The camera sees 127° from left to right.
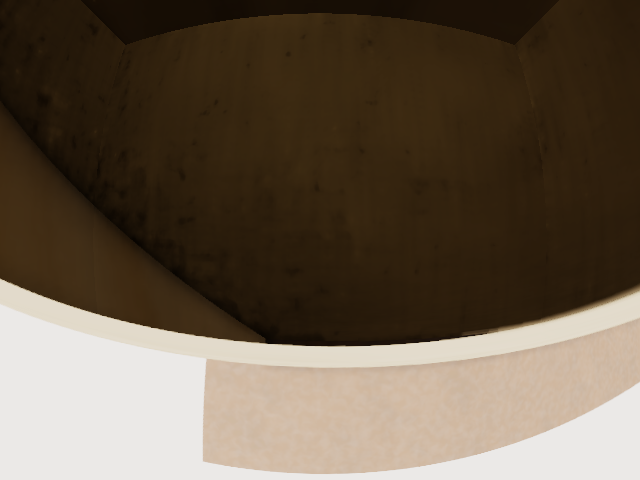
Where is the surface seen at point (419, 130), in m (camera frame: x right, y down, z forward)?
(0.061, -0.068, 0.162)

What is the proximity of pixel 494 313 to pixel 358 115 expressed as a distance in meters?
0.864

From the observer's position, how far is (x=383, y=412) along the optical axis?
1186mm

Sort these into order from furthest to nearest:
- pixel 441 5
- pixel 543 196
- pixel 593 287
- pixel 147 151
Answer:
1. pixel 593 287
2. pixel 543 196
3. pixel 147 151
4. pixel 441 5

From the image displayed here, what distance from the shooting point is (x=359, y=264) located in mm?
372

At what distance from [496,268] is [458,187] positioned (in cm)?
25.5

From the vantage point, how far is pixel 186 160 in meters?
0.189

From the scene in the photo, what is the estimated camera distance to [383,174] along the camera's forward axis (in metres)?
0.204

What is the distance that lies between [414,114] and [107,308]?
0.353 metres

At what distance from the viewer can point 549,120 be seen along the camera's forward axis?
0.135 metres

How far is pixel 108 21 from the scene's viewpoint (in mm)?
85

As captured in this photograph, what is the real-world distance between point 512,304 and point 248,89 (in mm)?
817

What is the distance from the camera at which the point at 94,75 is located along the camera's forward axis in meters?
0.111

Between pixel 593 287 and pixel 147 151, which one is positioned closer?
pixel 147 151

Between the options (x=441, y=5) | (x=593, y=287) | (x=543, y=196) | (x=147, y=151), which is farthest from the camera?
(x=593, y=287)

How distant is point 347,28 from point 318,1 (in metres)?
0.019

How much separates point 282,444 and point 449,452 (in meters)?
0.838

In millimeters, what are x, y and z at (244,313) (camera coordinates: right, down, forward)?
(-198, 193, 722)

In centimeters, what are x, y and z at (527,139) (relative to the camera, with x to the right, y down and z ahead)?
(14.3, -6.9, 15.5)

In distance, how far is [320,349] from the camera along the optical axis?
2.2 centimetres

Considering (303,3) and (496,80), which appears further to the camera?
(496,80)

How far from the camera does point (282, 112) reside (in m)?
0.154

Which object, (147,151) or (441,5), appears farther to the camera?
(147,151)
